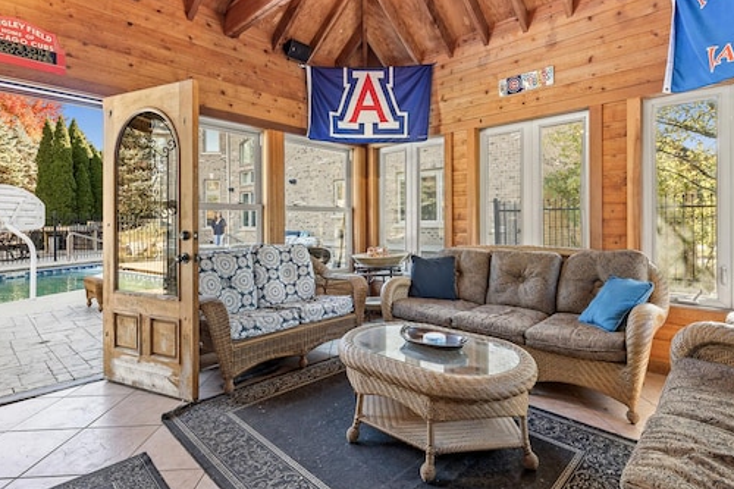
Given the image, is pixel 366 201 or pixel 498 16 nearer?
pixel 498 16

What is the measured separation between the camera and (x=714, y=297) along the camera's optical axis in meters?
3.13

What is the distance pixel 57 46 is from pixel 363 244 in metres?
3.69

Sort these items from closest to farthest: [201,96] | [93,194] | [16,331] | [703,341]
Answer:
[703,341] → [201,96] → [16,331] → [93,194]

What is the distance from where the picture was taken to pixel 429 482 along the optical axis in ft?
6.29

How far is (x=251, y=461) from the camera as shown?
7.08 feet

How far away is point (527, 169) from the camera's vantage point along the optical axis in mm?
4202

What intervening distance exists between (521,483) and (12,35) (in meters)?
4.17

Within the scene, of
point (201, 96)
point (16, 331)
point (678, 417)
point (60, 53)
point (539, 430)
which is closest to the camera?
point (678, 417)

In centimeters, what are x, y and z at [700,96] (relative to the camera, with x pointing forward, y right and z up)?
(312, 266, 118)

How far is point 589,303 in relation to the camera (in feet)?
10.3

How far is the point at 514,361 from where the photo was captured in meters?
2.15

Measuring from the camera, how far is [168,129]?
3.02 m

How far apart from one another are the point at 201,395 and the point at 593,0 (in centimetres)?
459

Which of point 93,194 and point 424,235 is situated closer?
point 424,235

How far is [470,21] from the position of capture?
430 centimetres

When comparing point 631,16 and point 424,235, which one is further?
point 424,235

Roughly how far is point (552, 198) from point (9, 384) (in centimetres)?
480

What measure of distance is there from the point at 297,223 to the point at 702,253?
13.5 feet

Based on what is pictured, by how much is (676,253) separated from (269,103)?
13.7 ft

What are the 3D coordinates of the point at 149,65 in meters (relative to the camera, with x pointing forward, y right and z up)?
(3.67, -1.87, 1.55)

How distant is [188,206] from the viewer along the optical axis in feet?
9.41

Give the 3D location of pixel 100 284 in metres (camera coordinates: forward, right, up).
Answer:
(5.43, -3.30, -0.48)
